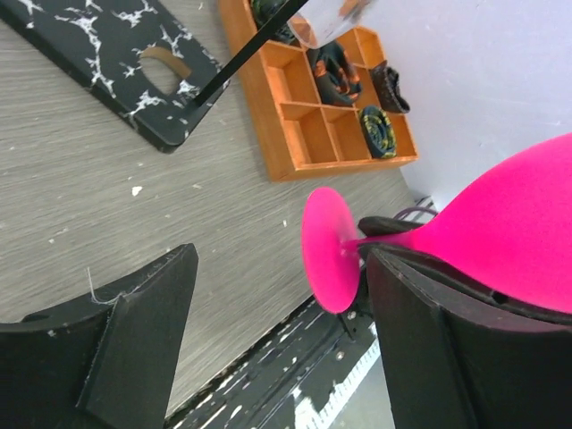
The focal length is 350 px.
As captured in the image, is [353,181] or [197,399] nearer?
[197,399]

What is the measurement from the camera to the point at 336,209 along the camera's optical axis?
0.215m

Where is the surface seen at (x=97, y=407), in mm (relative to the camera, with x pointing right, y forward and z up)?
(-40, 74, -41)

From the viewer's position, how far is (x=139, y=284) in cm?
9.9

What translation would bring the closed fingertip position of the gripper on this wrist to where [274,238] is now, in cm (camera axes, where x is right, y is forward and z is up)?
(-1.1, 27.8, -1.0)

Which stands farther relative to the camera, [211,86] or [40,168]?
[211,86]

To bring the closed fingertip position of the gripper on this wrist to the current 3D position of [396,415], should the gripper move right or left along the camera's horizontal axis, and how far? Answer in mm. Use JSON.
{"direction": "right", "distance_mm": 38}

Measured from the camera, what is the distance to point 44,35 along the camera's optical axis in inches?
11.38

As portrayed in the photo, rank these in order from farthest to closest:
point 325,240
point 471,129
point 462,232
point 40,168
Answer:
point 471,129
point 40,168
point 325,240
point 462,232

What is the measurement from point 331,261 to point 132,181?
8.66 inches

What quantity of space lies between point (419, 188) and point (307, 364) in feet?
1.583

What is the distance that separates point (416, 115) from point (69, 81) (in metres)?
0.599

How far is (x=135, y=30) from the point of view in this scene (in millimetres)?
348

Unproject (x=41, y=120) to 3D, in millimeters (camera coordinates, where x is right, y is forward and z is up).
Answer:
(-203, 288, 79)

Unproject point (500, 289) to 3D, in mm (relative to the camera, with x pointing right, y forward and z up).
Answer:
(95, 154, -32)

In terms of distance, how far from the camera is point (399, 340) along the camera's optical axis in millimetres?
108

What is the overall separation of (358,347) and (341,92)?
14.37 inches

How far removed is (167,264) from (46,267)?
0.205 m

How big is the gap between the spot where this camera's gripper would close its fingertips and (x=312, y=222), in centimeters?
4.7

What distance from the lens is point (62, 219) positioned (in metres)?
0.280

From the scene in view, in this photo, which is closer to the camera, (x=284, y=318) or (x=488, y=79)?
(x=284, y=318)

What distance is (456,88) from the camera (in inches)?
25.02

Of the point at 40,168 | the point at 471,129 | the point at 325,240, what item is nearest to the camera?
the point at 325,240

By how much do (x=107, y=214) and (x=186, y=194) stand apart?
0.080m

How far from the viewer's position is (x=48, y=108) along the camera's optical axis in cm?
29.4

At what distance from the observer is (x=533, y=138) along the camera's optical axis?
59.1cm

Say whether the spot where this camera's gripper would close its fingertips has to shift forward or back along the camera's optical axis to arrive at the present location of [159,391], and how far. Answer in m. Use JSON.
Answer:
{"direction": "back", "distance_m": 0.042}
